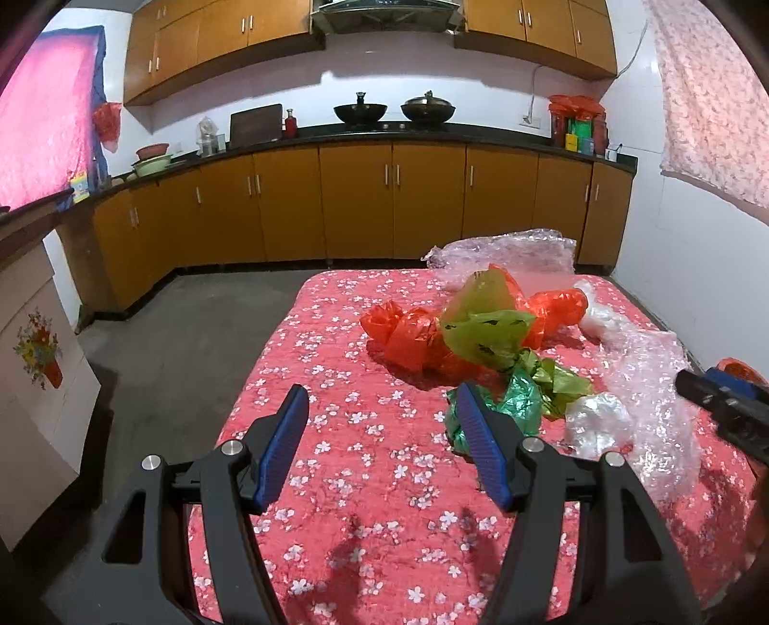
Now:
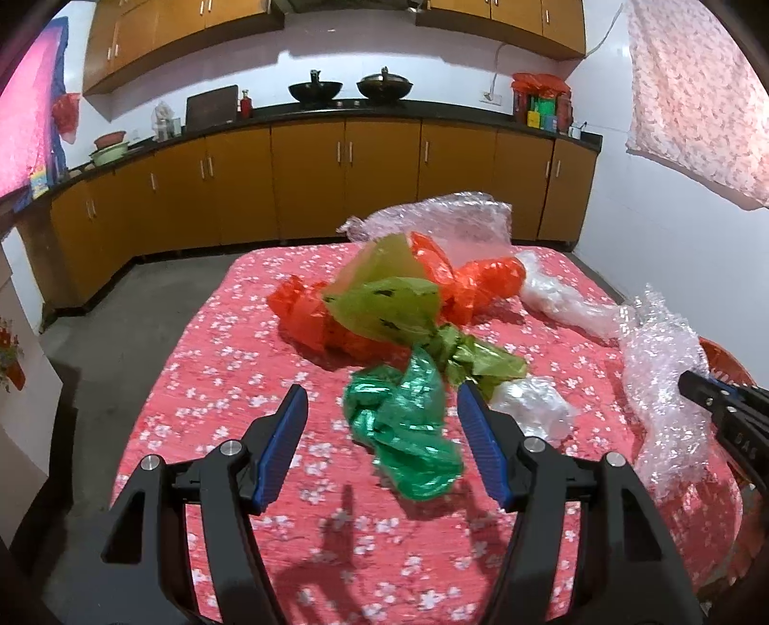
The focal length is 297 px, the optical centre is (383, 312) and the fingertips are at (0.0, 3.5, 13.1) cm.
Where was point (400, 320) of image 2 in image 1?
[495, 346]
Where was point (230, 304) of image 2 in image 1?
[312, 324]
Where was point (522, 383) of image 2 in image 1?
[596, 397]
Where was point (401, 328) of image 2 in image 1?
[494, 352]
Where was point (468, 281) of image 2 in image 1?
[540, 310]
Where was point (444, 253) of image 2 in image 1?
[518, 284]
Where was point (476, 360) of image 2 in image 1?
[555, 380]
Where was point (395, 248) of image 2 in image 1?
[494, 283]
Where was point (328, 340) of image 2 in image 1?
[426, 362]
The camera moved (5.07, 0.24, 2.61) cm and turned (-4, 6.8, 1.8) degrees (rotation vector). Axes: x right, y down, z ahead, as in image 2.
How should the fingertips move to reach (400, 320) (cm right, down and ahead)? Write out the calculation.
Match in image 1: (495, 346)
Lens distortion: too large to triangulate
Estimated depth ≈ 20.7 cm
Right of the camera = (x - centre x) * depth / focal length = (400 - 383) * 20.7 / 297 = 1.2 cm
Down from the camera = (y - centre y) * depth / focal length = (320 - 312) * 20.7 / 297 = 0.6 cm
Offset = (right, down, depth) - fingertips = (1.2, 0.6, 20.7) - (0.0, 3.5, 13.1) = (1.2, -2.9, 7.6) cm
Is that point where the fingertips would close? no
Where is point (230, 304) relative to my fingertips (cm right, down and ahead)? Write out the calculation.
Match in image 1: (312, 324)
Lens distortion: too large to triangulate
Estimated depth ≈ 31.1 cm
Right of the camera ≈ -17.7 cm
Down from the camera ≈ -0.9 cm
Offset = (right, down, depth) - fingertips = (-17.7, -0.9, 31.1) - (0.0, 3.5, 13.1) = (-17.7, -4.4, 18.0) cm
Is that point where the fingertips would close? no
